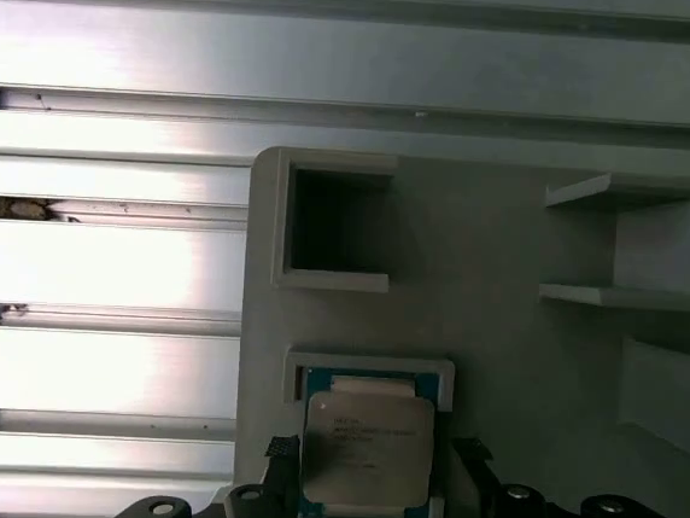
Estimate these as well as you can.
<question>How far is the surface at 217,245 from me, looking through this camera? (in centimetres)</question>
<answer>The depth is 17.7 centimeters.</answer>
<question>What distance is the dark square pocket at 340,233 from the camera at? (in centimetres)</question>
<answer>The dark square pocket at 340,233 sits about 17.1 centimeters away.</answer>
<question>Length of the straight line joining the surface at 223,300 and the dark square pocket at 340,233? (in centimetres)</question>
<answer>roughly 5.0 centimeters</answer>
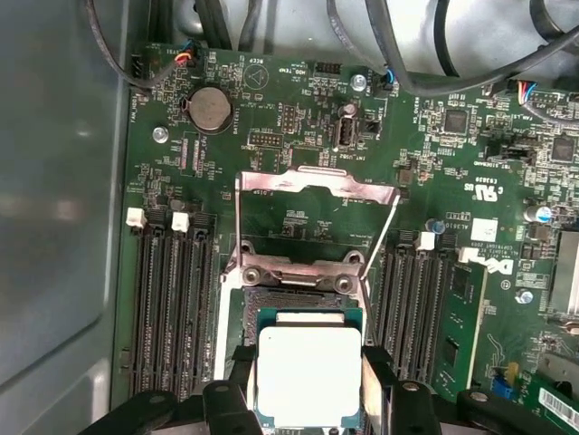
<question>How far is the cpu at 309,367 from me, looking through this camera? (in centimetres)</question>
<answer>The depth is 14.3 centimeters.</answer>
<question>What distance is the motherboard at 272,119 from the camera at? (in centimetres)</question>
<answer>The motherboard at 272,119 sits about 17.9 centimeters away.</answer>
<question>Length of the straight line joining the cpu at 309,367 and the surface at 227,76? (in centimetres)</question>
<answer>roughly 14.0 centimeters</answer>
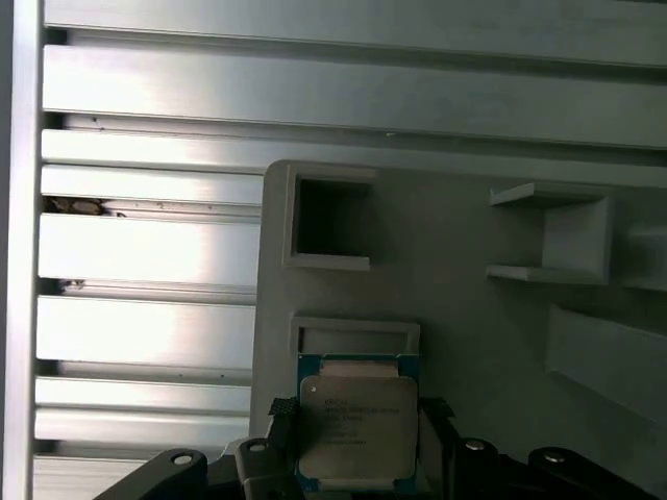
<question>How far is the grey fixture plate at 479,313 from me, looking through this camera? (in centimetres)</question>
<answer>The depth is 19.6 centimeters.</answer>
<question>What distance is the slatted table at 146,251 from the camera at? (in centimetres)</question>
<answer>The slatted table at 146,251 sits about 19.7 centimeters away.</answer>
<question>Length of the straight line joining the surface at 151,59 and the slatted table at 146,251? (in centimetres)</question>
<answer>roughly 9.1 centimeters</answer>
